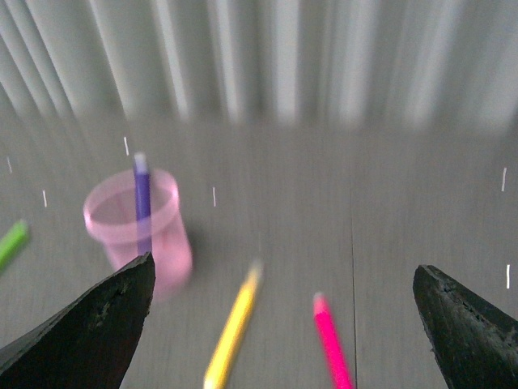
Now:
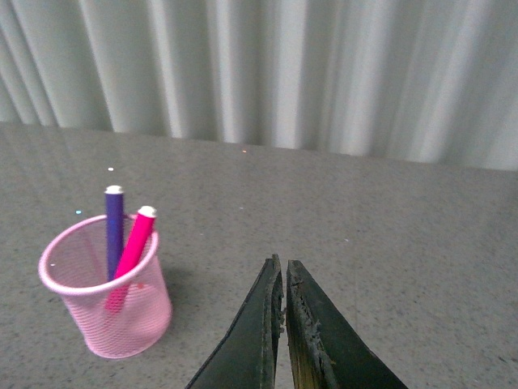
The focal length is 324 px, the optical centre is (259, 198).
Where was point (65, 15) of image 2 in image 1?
[69, 0]
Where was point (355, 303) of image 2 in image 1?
[353, 253]
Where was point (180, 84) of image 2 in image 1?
[184, 63]
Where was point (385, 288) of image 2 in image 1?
[379, 240]
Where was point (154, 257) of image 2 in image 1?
[178, 215]
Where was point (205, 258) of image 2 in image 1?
[218, 221]
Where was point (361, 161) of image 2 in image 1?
[359, 129]
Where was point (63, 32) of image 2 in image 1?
[68, 17]
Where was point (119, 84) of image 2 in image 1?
[125, 65]
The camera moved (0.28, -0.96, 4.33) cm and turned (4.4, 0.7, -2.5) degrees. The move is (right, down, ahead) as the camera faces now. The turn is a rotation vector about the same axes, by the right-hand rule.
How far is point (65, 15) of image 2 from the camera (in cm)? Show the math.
Match in image 1: (69, 0)
Lens distortion: small
With the camera's turn undone = (69, 0) rotated by (-4.4, -0.7, 2.5) degrees = (80, 24)
Disparity in x = 80 - 65 = 15 px
Pixels from centre = 80 - 259 = -179 px
Depth = (focal length * move right - pixels from centre * move ahead) / disparity = (324 * 0.28 - (-179) * 4.33) / 15 = (90.72 - (-775.07)) / 15 = 865.79 / 15 = 57.7 cm
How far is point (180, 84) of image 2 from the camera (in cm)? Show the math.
Match in image 1: (184, 63)
Lens distortion: small
With the camera's turn undone = (184, 63) rotated by (-4.4, -0.7, 2.5) degrees = (187, 88)
Disparity in x = 187 - 180 = 7 px, too small to triangulate
Depth: about 60.3 cm
